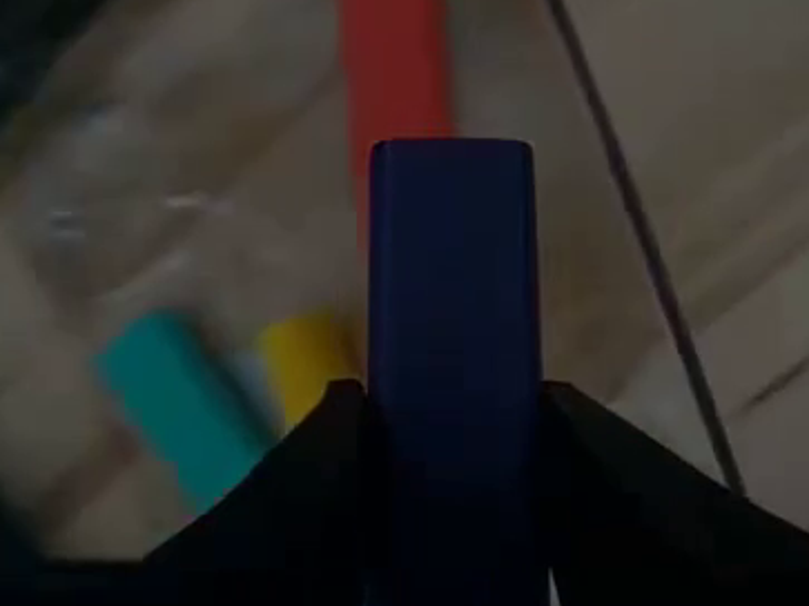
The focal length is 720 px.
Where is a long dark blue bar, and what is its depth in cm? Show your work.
Position in the image: (446, 337)
Endpoints: (379, 415), (538, 415)
Span in the image = 538 - 379 = 159 px
Real span ≈ 2.1 cm
Depth = focal length * real span / span in the image = 720 * 2.1 / 159 = 9.5 cm
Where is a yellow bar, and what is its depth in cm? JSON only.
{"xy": [308, 364], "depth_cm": 18.3}
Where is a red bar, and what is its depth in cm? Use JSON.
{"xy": [397, 45], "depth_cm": 17.7}
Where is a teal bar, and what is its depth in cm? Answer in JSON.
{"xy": [174, 404], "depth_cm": 19.9}
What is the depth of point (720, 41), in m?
0.177
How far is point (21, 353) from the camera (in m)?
0.229
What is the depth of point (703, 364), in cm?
18.4
